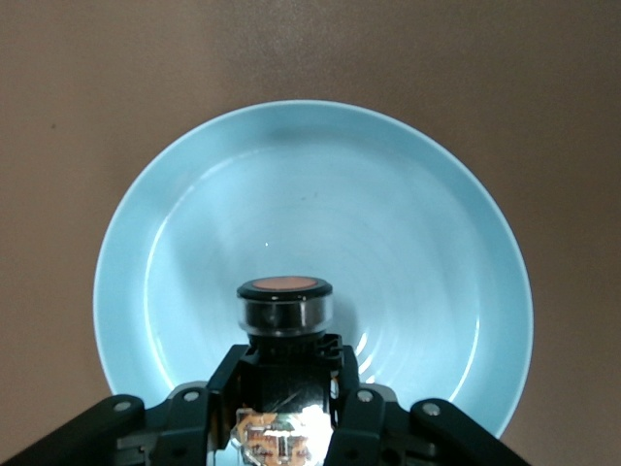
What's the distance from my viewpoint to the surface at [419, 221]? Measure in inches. 6.3
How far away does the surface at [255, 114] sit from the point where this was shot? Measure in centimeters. 15.4
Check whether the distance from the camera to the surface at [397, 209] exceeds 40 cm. No
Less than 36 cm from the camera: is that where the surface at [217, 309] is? Yes
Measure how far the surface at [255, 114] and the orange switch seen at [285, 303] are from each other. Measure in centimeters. 7.9
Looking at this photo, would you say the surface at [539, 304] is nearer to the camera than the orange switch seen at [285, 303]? No
